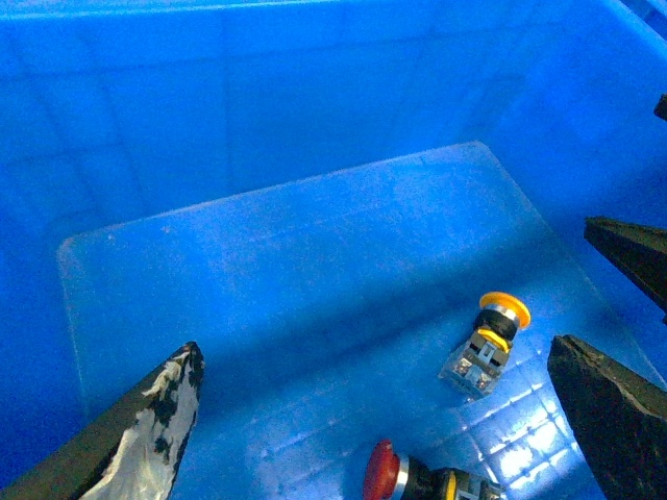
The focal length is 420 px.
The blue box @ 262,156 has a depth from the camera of 313 millimeters.
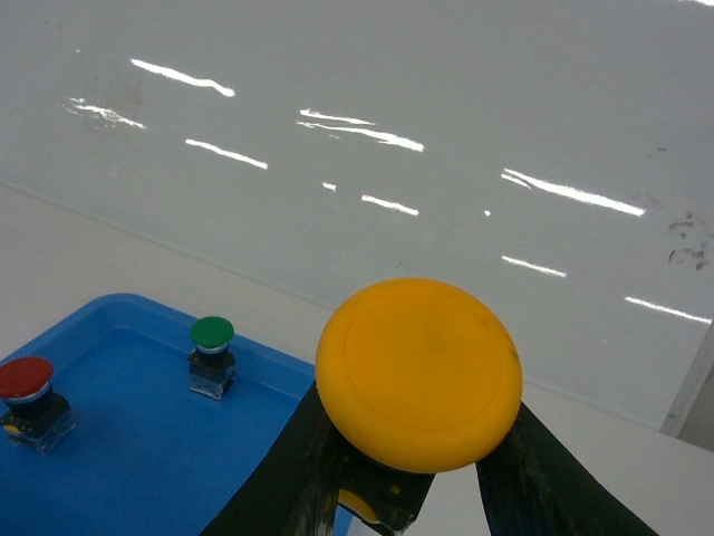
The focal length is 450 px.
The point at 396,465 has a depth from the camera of 68 millimeters.
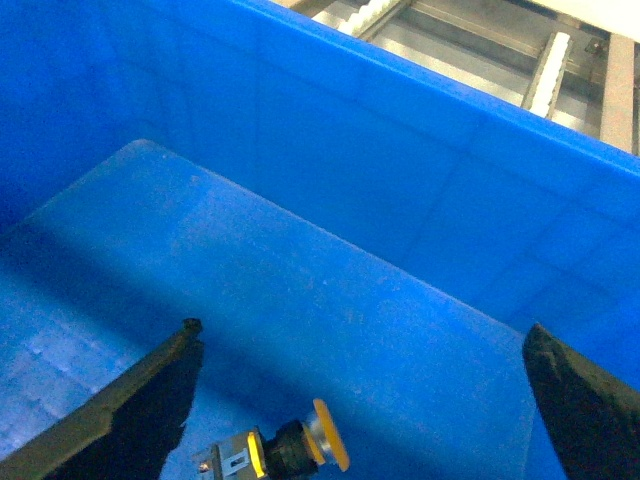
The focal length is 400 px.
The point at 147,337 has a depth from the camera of 275 millimeters.
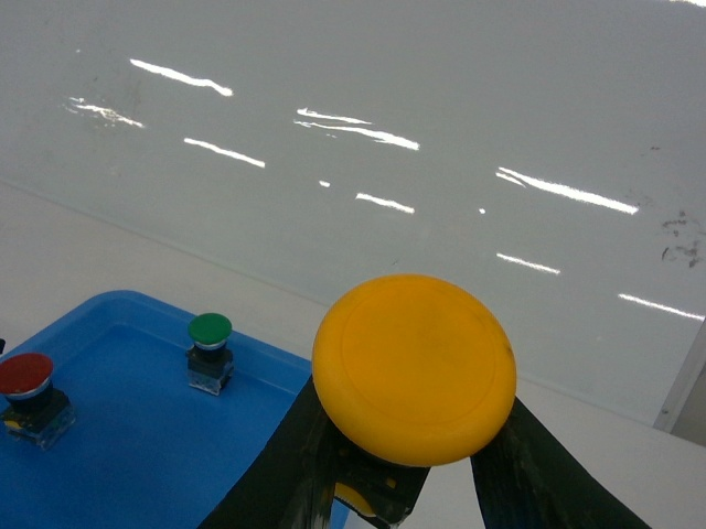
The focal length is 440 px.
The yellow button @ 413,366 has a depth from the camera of 72 millimeters.
